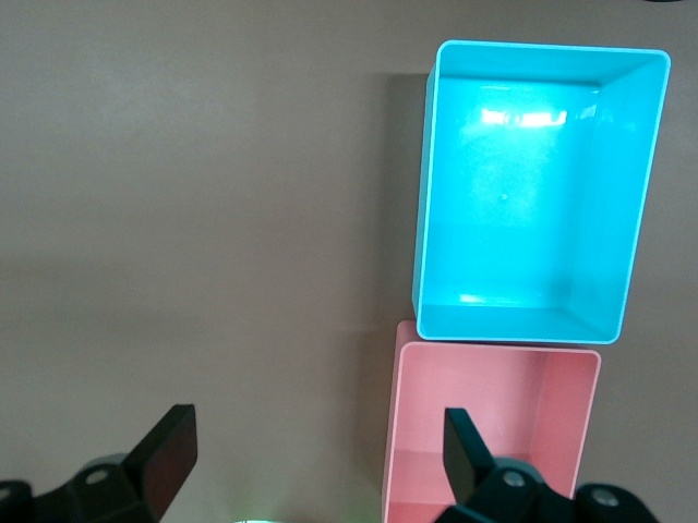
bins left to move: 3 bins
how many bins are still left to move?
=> there are 3 bins left to move.
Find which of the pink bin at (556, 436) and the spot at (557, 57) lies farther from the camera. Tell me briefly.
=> The more distant is the pink bin at (556, 436).
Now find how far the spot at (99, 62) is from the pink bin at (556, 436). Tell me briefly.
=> roughly 75.9 cm
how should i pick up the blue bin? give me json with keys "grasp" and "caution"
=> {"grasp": "pinch one of the side walls at the rim", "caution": "lift it straight up so it doesn't drag the pink bin"}
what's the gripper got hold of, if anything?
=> nothing, it's empty
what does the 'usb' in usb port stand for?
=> universal serial bus
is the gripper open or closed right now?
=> it's open, with its two fingers spread wide apart.
